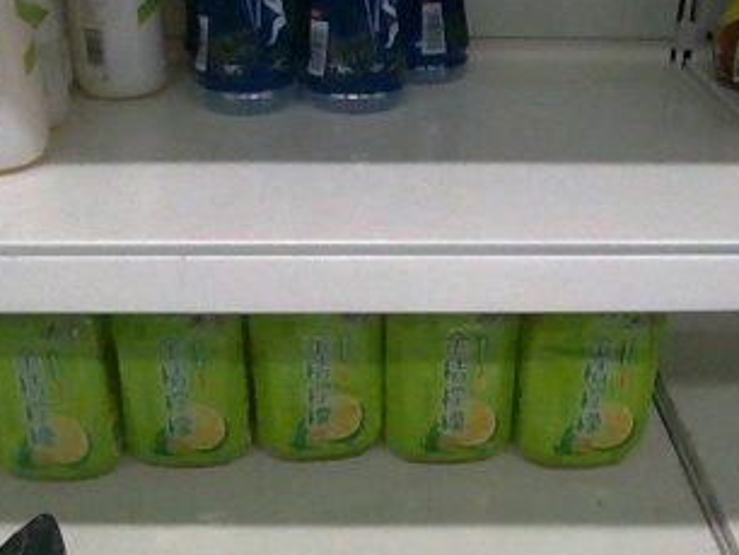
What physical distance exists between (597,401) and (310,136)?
281 mm

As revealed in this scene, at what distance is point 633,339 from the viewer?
2.211 feet

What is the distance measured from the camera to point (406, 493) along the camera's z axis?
0.705 metres

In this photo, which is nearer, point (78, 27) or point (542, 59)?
point (78, 27)

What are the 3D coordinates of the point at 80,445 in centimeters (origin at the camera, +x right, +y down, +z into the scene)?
(-20.9, 12.2, 69.3)

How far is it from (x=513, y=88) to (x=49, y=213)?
13.93 inches

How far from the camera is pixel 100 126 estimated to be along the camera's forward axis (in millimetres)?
634

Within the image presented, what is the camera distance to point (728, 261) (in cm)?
47.8

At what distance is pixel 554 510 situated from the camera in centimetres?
69.1

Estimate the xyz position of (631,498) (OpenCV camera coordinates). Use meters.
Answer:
(0.192, 0.163, 0.702)

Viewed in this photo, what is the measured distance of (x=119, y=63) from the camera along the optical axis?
0.671 meters

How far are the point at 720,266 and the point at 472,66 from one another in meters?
0.335

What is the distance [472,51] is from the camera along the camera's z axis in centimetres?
77.6

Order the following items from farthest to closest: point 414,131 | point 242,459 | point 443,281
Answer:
point 242,459 → point 414,131 → point 443,281

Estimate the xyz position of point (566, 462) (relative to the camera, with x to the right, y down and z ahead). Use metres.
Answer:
(0.148, 0.139, 0.722)

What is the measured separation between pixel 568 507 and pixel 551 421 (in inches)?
2.51

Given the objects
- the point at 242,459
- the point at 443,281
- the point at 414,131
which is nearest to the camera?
the point at 443,281

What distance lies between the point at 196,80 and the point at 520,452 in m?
0.374

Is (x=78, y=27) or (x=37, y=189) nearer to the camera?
(x=37, y=189)

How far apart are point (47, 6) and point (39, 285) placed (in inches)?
7.24

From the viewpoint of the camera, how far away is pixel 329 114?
65.7cm

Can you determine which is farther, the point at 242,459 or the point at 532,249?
the point at 242,459

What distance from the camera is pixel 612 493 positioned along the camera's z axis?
70.4 cm
